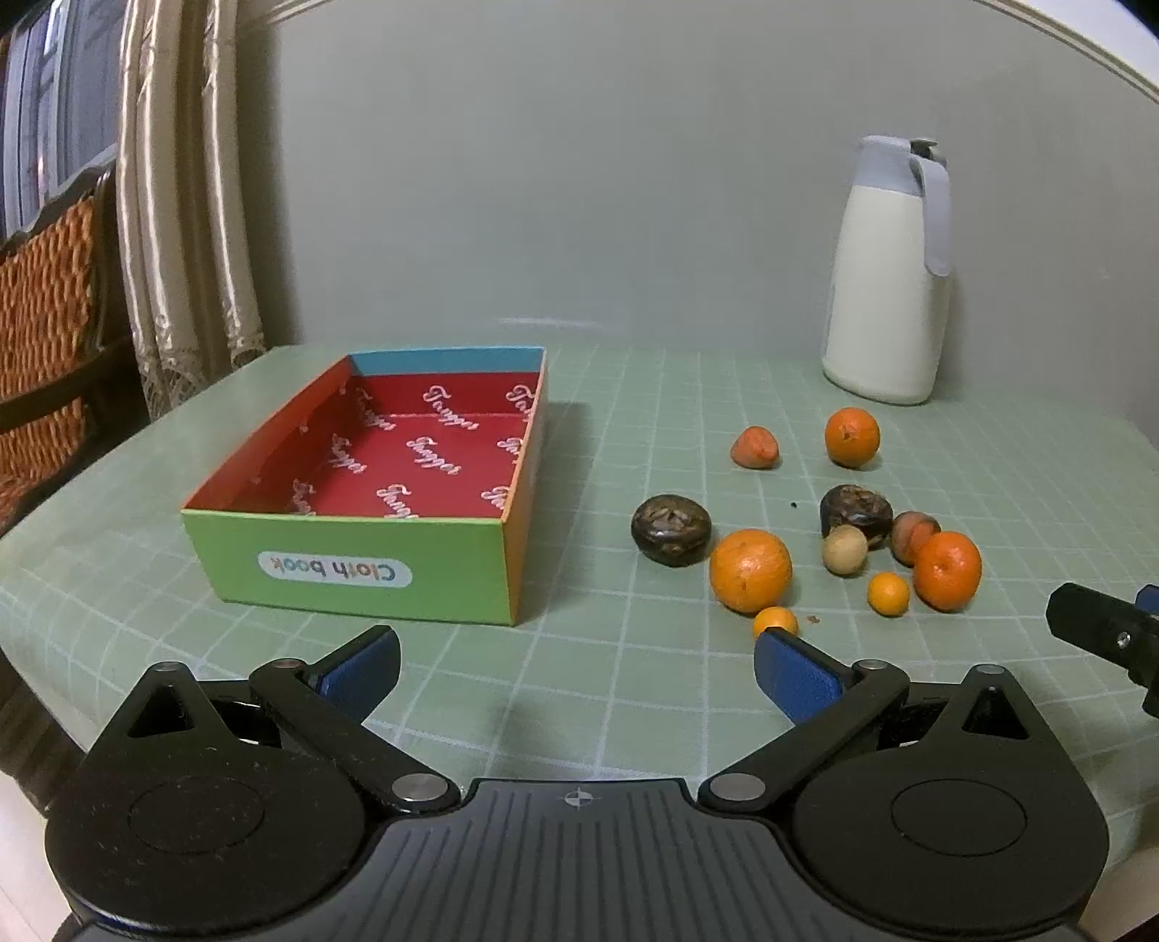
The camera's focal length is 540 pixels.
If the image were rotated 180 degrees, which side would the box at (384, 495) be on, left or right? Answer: right
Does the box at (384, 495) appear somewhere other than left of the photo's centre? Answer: no
